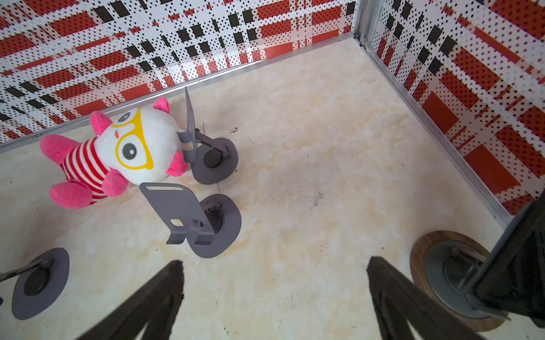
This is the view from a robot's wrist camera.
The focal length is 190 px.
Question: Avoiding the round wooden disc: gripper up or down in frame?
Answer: up

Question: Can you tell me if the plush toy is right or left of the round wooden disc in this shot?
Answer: left

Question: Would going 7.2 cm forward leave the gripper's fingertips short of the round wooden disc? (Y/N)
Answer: N

